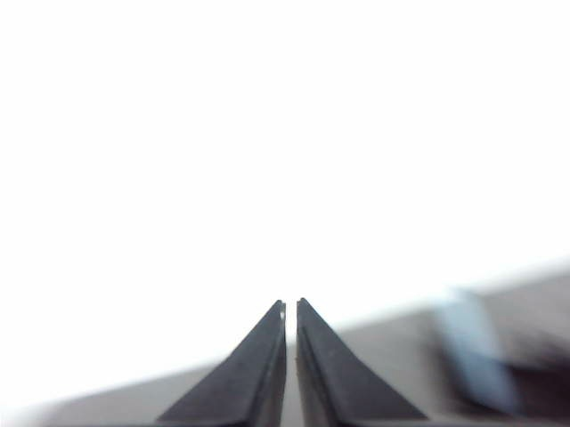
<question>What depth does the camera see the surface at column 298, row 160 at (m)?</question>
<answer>It's 0.758 metres away.</answer>
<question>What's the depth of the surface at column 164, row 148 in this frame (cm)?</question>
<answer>Depth: 70.2 centimetres.</answer>
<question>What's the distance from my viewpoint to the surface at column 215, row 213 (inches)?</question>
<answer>It's 29.4 inches away.</answer>
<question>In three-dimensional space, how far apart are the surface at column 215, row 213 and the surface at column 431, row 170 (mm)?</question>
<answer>Looks like 452 millimetres.</answer>
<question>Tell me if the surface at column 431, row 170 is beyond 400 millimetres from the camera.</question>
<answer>yep</answer>
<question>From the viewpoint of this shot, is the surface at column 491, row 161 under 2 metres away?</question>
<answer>yep</answer>
